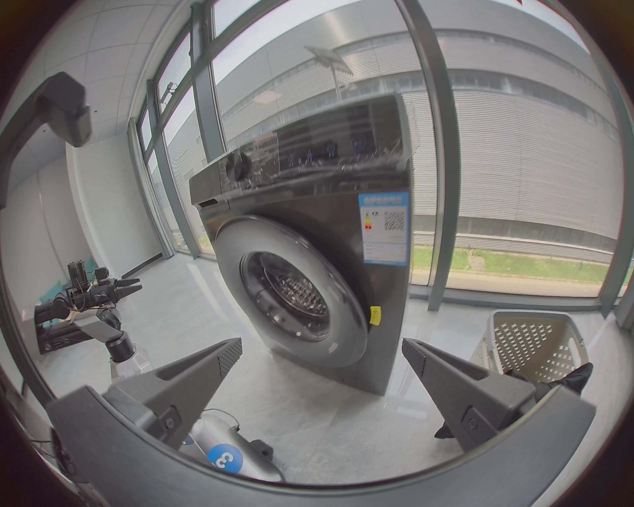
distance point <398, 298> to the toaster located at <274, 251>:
Can't see any toaster.
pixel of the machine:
<310, 263>
